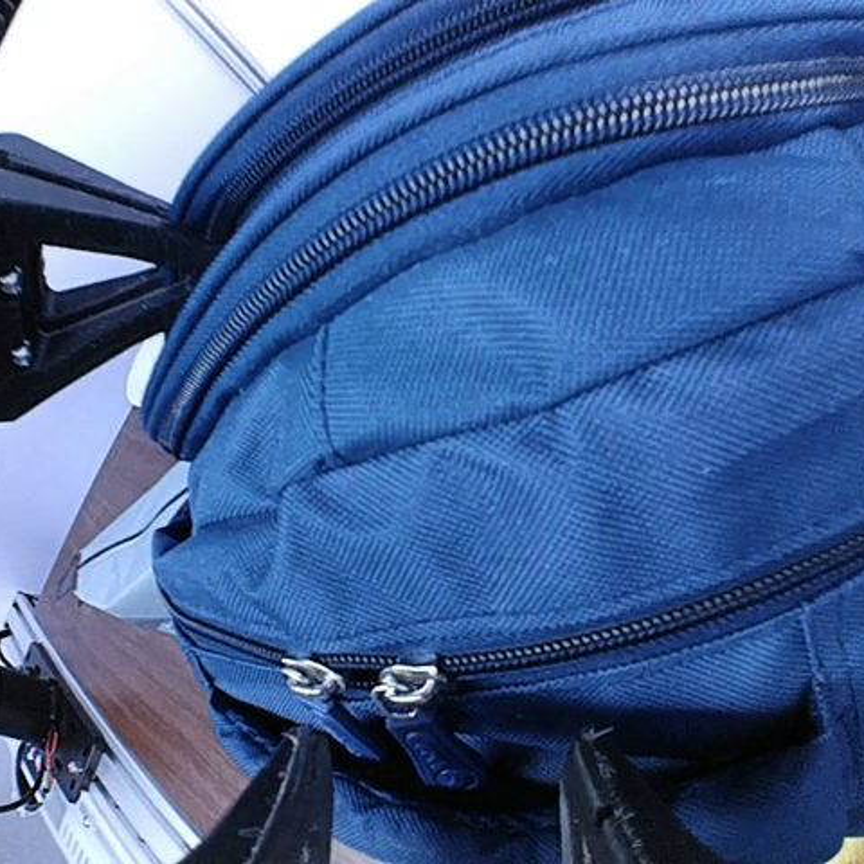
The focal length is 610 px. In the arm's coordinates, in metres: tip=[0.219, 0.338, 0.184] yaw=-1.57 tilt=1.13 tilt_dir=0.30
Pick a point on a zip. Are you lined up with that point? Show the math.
Zip: pixel (774, 89)
Where the gripper would land if lowered vertically: (489, 760)
Gap right in the image ≈ 0.084 m
Gap up in the image ≈ 0.072 m
Image right, in the arm's axes = (cos(yaw), sin(yaw)) = (cos(-1.57), sin(-1.57)) = (0.001, -1.000)
Image up, in the arm's axes = (-sin(yaw), cos(yaw)) = (1.000, 0.001)
Move = gap right × image right + gap up × image up = 0.084 × (0.001, -1.000) + 0.072 × (1.000, 0.001) = (0.072, -0.084) m
Goal = tip + move = (0.219, 0.338) + (0.072, -0.084) = (0.291, 0.254) m
Distance to move = √(0.072² + (-0.084)²) = 0.111 m
Lined up (within 0.02 m)? 0.111 ≥ 0.02, so no
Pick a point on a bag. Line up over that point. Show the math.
Bag: pixel (575, 386)
Where the gripper would land if lowered vertically: (489, 760)
Gap right in the image ≈ 0.039 m
Gap up in the image ≈ 0.041 m
Image right, in the arm's axes = (cos(yaw), sin(yaw)) = (cos(-1.57), sin(-1.57)) = (0.001, -1.000)
Image up, in the arm's axes = (-sin(yaw), cos(yaw)) = (1.000, 0.001)
Move = gap right × image right + gap up × image up = 0.039 × (0.001, -1.000) + 0.041 × (1.000, 0.001) = (0.041, -0.039) m
Goal = tip + move = (0.219, 0.338) + (0.041, -0.039) = (0.260, 0.299) m
Distance to move = √(0.041² + (-0.039)²) = 0.057 m
Lined up already (within 0.02 m)? 0.057 ≥ 0.02, so no
